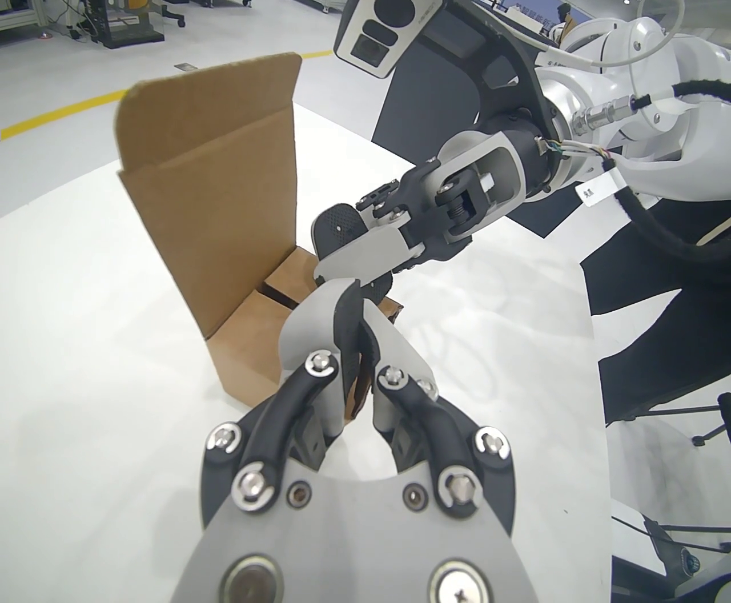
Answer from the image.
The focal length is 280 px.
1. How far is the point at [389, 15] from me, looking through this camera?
11.6 cm
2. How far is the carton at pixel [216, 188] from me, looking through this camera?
9.8 cm
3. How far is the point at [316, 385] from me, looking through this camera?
7.9 cm
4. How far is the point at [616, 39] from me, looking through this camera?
14.3 cm
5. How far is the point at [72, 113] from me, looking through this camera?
127.1 cm
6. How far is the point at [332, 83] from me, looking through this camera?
247.8 cm
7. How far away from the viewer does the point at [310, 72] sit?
249.7 cm
